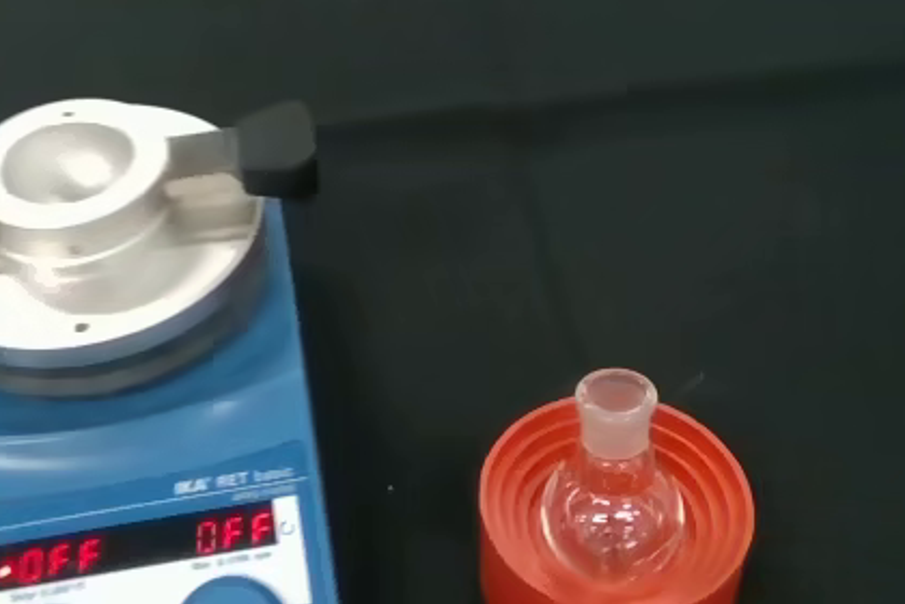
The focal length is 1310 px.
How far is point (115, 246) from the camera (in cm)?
49.2
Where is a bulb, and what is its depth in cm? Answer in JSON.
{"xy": [613, 508], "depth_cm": 45.3}
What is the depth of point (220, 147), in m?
0.513
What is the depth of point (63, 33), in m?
0.778
